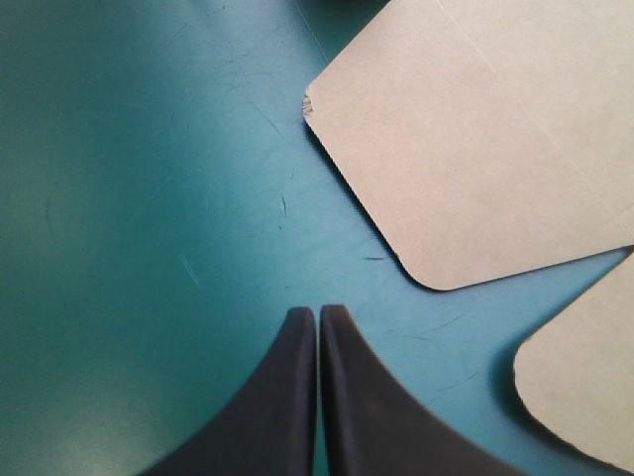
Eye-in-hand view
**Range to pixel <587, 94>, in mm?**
234 mm from the camera.

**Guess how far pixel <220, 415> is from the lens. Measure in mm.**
Roughly 74 mm.

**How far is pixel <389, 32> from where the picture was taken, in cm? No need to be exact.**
24 cm.

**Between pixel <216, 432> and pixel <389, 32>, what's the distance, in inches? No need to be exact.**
roughly 9 in

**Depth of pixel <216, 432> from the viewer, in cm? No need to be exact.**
7 cm or so.

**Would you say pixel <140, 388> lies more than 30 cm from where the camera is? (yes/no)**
No

